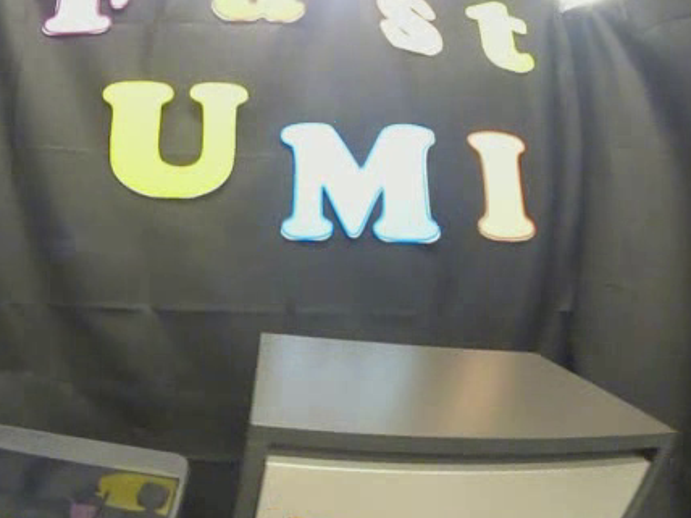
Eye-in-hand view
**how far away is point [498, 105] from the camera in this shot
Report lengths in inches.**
51.1

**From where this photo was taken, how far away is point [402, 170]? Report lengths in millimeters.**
1213

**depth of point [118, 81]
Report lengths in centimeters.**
107.2

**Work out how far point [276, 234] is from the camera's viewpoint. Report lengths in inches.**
45.4

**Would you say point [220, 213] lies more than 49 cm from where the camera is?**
yep

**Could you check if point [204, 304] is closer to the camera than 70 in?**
yep

